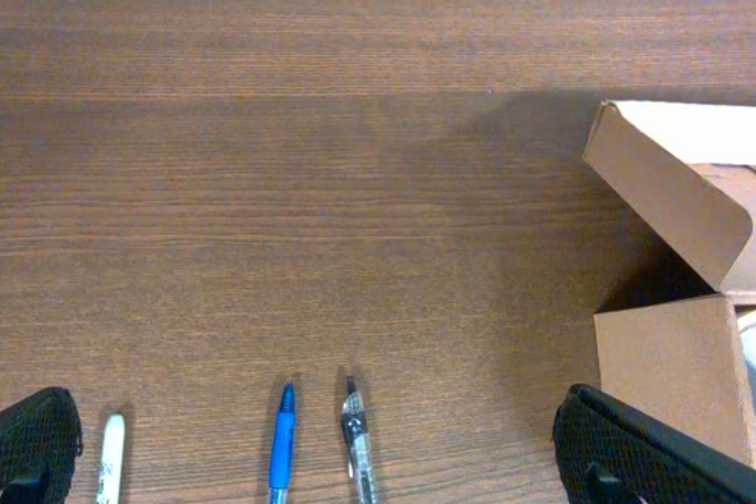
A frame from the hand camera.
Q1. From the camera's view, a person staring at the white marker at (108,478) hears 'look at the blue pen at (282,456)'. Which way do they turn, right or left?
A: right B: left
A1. A: right

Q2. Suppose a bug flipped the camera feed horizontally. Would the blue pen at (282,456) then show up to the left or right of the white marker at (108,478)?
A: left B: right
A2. A: left

